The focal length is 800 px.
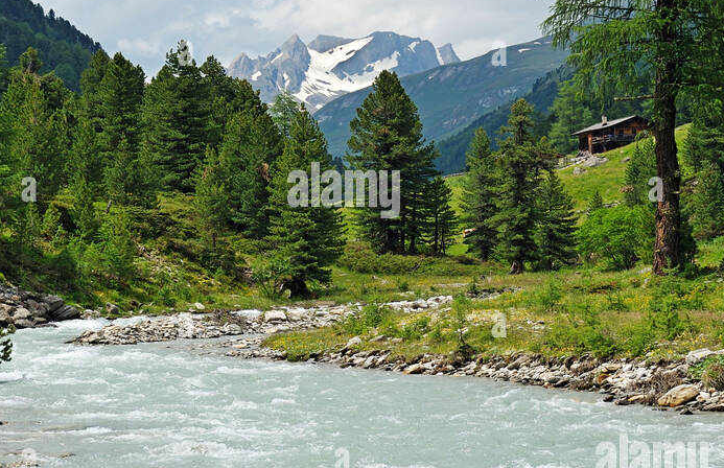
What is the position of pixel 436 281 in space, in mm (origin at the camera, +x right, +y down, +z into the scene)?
(6358, 4110, 69014)

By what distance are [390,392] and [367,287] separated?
1699 inches

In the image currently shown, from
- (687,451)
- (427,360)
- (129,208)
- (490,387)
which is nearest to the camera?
(687,451)

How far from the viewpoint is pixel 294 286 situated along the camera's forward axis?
201ft

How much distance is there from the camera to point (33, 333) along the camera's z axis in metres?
39.0

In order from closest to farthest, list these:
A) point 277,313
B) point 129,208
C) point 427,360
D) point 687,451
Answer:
1. point 687,451
2. point 427,360
3. point 277,313
4. point 129,208

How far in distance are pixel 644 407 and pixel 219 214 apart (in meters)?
52.7

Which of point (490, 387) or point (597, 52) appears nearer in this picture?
point (490, 387)

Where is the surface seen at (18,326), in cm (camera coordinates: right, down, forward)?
(-1812, 488, 4165)

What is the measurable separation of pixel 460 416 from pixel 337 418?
2766 millimetres

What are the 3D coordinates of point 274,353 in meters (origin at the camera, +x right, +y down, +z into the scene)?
(-3.42, 4.65, 30.90)

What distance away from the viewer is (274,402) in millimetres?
20655

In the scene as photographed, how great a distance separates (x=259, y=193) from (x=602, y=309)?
1989 inches

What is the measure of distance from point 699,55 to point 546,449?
18766mm

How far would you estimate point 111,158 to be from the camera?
77878mm

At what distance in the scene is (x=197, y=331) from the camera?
40343 mm

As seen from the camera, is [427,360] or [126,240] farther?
[126,240]

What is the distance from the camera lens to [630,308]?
26.2m

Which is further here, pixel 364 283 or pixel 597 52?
pixel 364 283

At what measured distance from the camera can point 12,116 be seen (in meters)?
51.1

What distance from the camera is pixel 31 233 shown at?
5167cm

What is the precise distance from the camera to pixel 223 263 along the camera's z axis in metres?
64.5

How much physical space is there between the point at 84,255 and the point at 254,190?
23144mm
